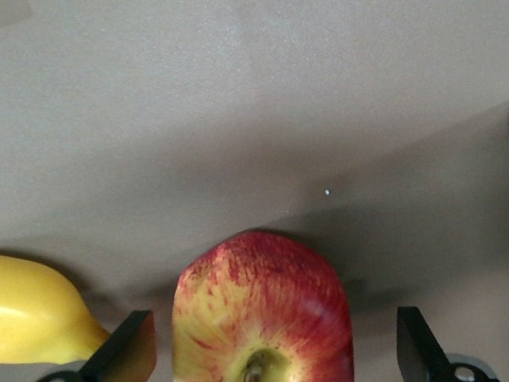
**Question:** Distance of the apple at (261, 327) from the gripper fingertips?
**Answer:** 3.4 centimetres, roughly.

